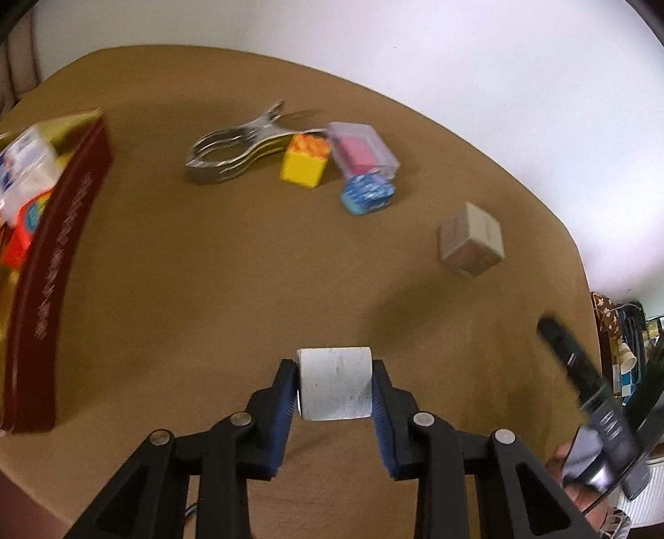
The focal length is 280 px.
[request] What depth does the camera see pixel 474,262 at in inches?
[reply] approx. 8.9 in
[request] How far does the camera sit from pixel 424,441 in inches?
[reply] approx. 2.5 in
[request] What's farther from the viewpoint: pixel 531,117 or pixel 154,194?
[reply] pixel 531,117
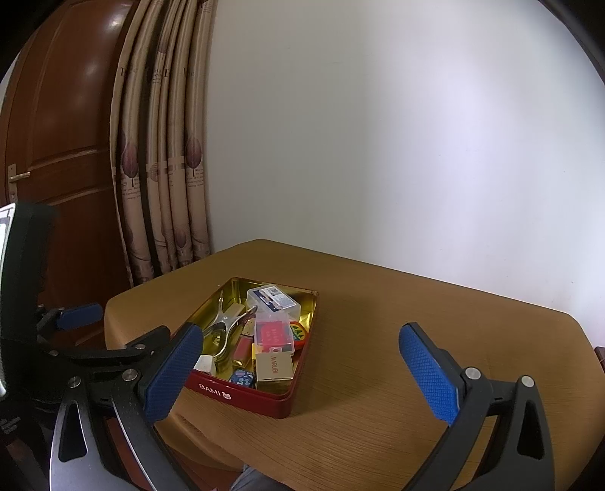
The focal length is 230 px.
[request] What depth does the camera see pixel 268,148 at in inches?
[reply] approx. 30.5 in
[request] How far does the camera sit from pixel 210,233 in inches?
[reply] approx. 43.9 in
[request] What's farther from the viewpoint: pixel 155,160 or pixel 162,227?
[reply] pixel 162,227
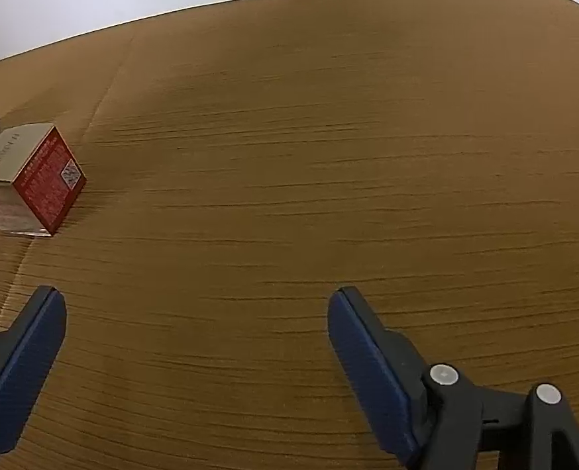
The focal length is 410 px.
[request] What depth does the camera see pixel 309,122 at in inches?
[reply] approx. 9.5 in
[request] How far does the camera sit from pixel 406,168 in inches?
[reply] approx. 8.2 in
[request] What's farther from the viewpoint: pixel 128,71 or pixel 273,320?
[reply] pixel 128,71
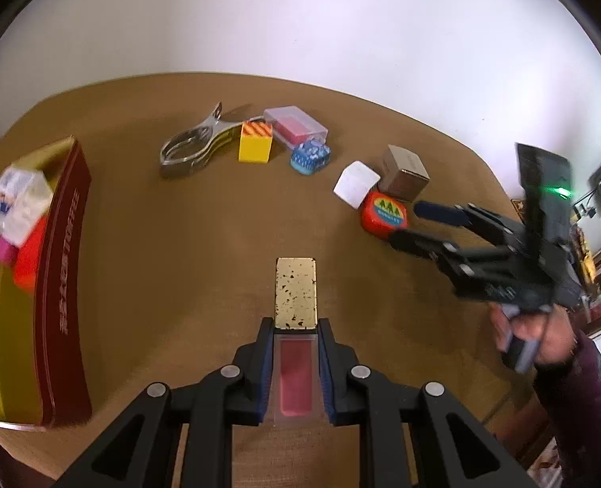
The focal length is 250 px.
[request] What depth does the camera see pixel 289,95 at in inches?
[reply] approx. 13.6 in
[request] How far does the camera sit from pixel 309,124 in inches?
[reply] approx. 10.2 in
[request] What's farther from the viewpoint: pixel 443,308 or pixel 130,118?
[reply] pixel 130,118
